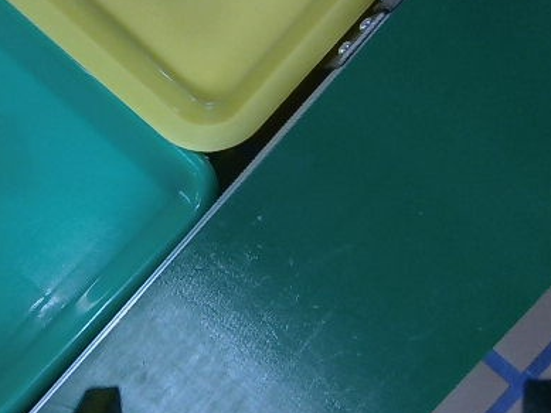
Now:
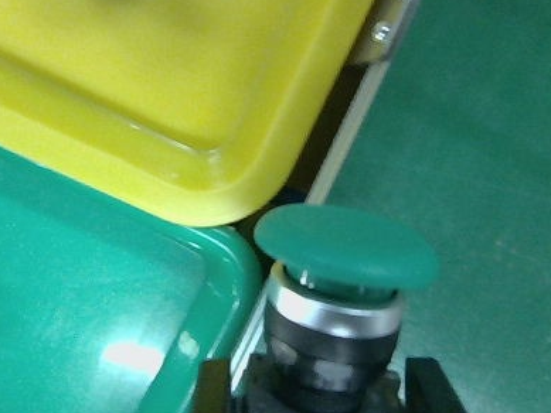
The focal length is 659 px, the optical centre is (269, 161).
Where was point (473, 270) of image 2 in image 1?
[360, 223]
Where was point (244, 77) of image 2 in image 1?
[247, 59]
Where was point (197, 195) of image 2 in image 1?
[191, 127]
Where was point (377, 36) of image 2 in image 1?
[341, 50]
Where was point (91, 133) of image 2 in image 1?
[130, 63]
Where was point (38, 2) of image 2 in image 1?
out of view
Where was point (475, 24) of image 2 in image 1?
[405, 61]
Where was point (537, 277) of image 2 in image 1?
[401, 240]
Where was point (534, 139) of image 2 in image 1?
[423, 147]
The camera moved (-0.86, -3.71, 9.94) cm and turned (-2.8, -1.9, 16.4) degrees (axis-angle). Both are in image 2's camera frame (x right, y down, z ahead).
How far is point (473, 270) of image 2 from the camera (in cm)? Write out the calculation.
Same point in image 1: (360, 223)
Lens distortion: small
Without the rotation = (360, 223) rotated by (2.8, 1.9, -16.4) degrees = (391, 160)
Parallax in y = 160 - 270 = -110 px
Pixels from centre = 160 - 161 = -1 px
Depth = (focal length * move down - pixels from centre * move ahead) / parallax = (659 * (-3.71) - (-1) * 9.94) / (-110) = (-2444.89 - (-9.94)) / (-110) = -2434.95 / (-110) = 22.1 cm
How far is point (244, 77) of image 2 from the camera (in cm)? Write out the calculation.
Same point in image 1: (247, 59)
Lens distortion: small
Without the rotation = (247, 59) rotated by (2.8, 1.9, -16.4) degrees = (236, 34)
Parallax in y = 34 - 77 = -43 px
Pixels from centre = 34 - 161 = -127 px
Depth = (focal length * move down - pixels from centre * move ahead) / parallax = (659 * (-3.71) - (-127) * 9.94) / (-43) = (-2444.89 - (-1262.38)) / (-43) = -1182.51 / (-43) = 27.5 cm
